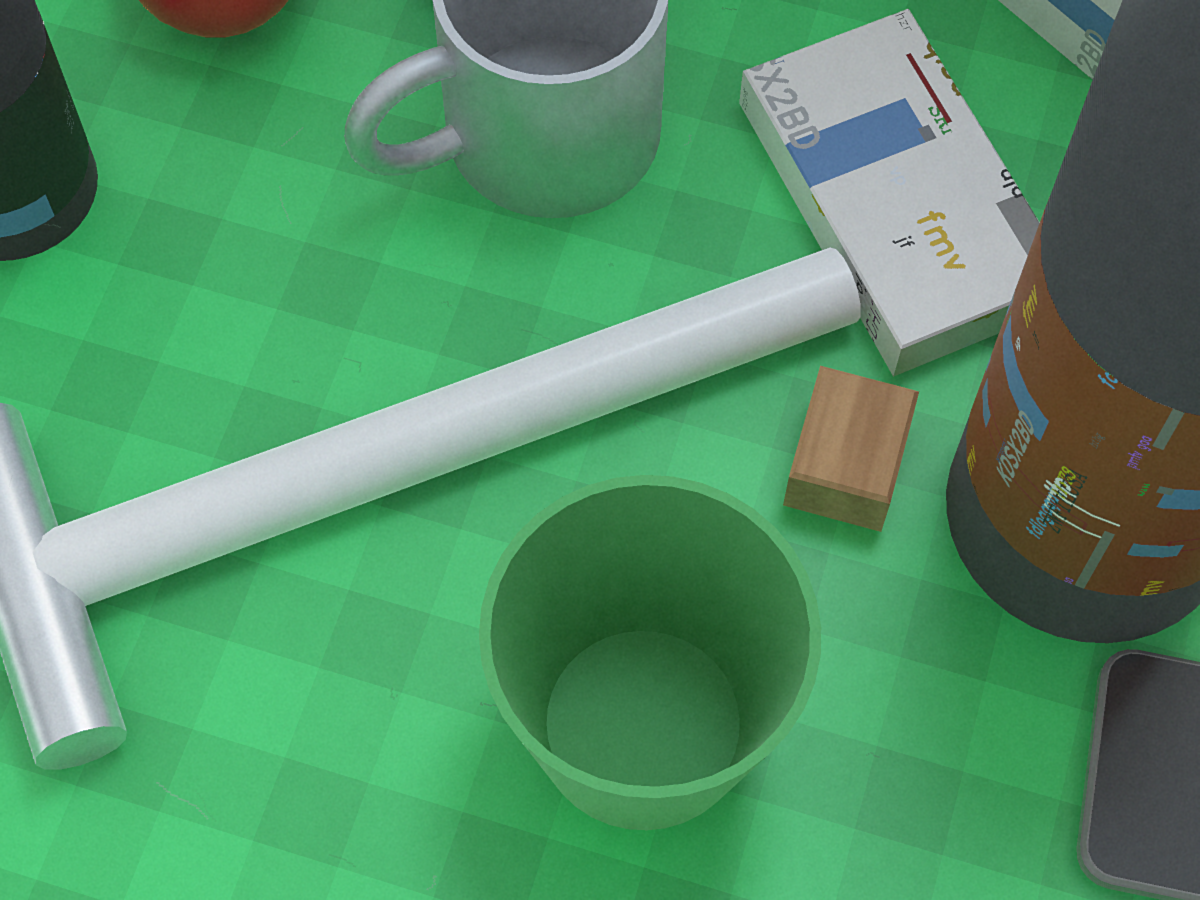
1. So is the hammer at (345,478) further from the camera than 0.3 metres, would you say? Return a boolean.
True
2. Less than 0.28 metres between the lens and the cup at (649,645)? Return a boolean.
False
3. Depth to the mug at (530,117), please. Roughly is fine.
0.67 metres
4. What's the depth of point (671,708) in this frame? Roughly is fine.
0.64 metres
5. Work out how far point (1169,576) is from the camera's viewpoint. Roughly is fine.
0.61 metres
6. What depth would a depth sensor at the camera report for the block at (850,448)? Roughly is fine.
0.66 metres
7. Give me the direct distance from point (1192,850) to the cup at (649,645). Roughly is fine.
0.17 metres
